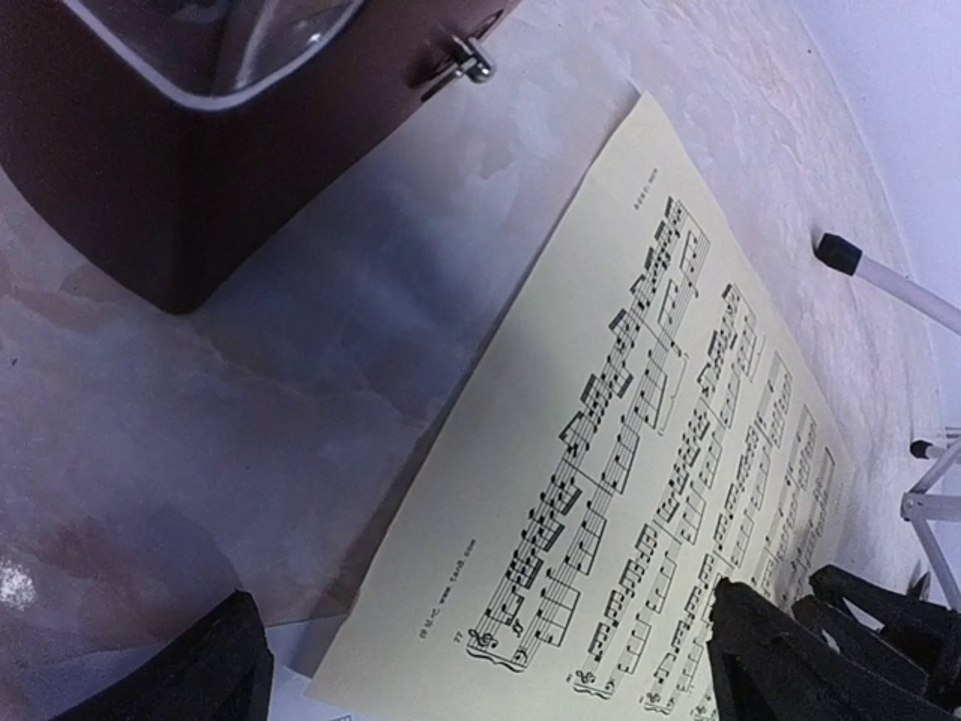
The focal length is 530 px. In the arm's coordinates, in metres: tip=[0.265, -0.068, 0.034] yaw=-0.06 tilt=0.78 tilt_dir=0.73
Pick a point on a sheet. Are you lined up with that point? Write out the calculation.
Sheet: pixel (638, 449)
Spot straight below the gripper: (419, 584)
Error right in the image ~ 0.079 m
Error up in the image ~ 0.026 m
Image right, in the arm's axes = (cos(yaw), sin(yaw)) = (cos(-0.06), sin(-0.06)) = (0.998, -0.060)
Image up, in the arm's axes = (-sin(yaw), cos(yaw)) = (0.060, 0.998)
Move = error right * image right + error up * image up = 0.079 * (0.998, -0.060) + 0.026 * (0.060, 0.998) = (0.080, 0.021) m
Target = tip + move = (0.265, -0.068) + (0.080, 0.021) = (0.345, -0.047) m
Length of the move = sqrt(0.080**2 + 0.021**2) = 0.083 m
Lined up (within 0.02 m)? 0.083 >= 0.02, so no
